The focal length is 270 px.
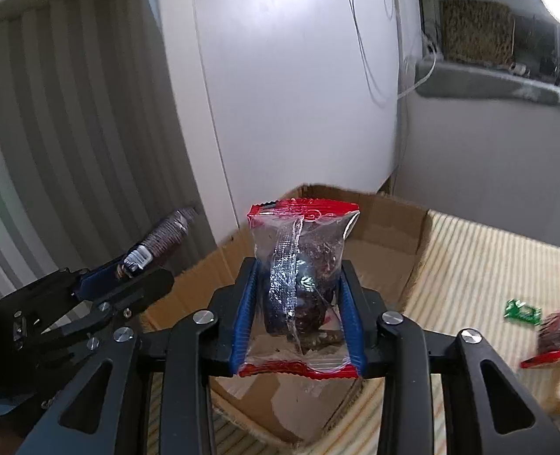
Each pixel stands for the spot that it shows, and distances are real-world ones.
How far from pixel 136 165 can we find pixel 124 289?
23.7cm

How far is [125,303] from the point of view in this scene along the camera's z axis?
12.8 centimetres

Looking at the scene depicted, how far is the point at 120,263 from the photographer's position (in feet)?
0.440

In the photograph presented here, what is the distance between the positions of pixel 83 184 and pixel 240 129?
20.8cm

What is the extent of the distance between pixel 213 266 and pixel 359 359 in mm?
203

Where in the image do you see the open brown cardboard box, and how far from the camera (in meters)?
(386, 240), 0.303 meters

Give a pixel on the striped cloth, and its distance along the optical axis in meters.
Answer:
[491, 262], 0.249 meters

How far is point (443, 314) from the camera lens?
0.220 metres

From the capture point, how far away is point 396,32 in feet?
1.725

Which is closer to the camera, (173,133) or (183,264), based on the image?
(173,133)

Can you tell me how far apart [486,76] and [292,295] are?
2.386 ft

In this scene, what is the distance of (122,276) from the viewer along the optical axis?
134 mm

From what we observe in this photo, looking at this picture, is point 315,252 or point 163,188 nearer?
point 315,252

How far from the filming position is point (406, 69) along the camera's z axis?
1.904 ft

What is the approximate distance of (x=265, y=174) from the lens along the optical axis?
325mm

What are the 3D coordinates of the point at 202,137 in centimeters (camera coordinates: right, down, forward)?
(-7.3, -8.1, 23.3)

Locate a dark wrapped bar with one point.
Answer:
(162, 238)

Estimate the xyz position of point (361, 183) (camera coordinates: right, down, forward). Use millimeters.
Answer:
(182, -97, 580)

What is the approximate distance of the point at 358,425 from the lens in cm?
15.7

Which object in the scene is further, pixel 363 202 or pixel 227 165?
pixel 363 202
